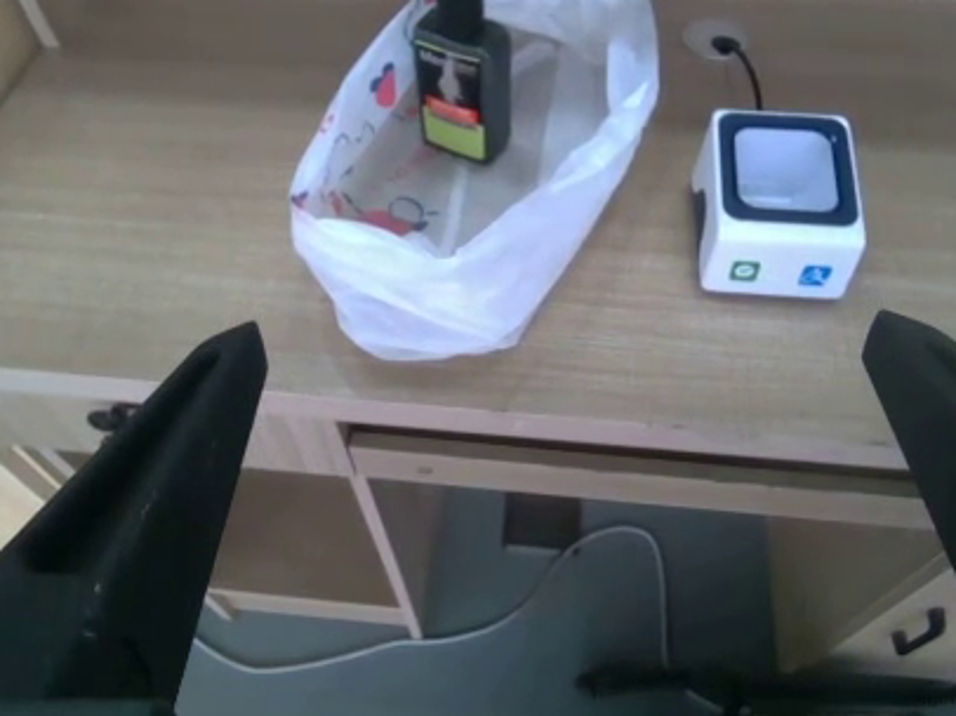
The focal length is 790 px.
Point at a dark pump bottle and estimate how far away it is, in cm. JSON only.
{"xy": [460, 43], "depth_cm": 52.4}
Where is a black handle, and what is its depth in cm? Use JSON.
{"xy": [905, 646], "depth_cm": 82.5}
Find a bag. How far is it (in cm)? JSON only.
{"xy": [472, 264], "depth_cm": 42.8}
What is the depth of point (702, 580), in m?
1.156
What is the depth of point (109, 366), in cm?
50.5
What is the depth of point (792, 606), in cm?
105.2
